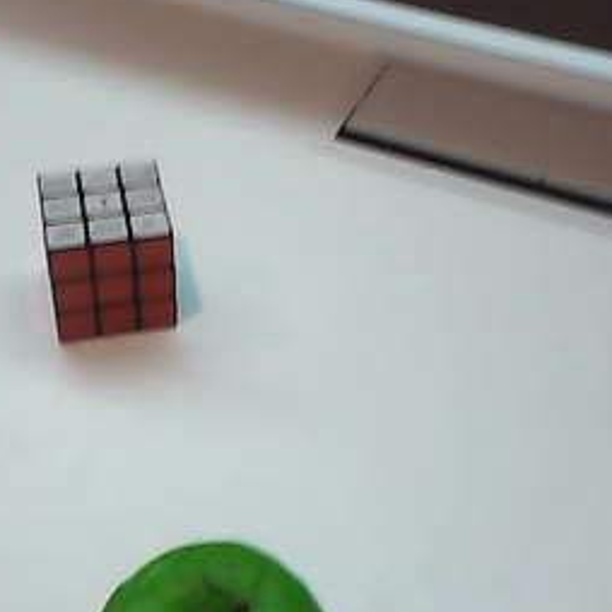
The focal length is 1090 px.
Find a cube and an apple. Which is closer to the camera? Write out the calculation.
Cube: at (104, 215), depth ≈ 50.2 cm
Apple: at (222, 605), depth ≈ 34.7 cm
Comparison: 34.7 < 50.2
Closer: apple
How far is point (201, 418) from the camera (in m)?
0.494
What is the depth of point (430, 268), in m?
0.569
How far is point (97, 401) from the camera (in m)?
0.500
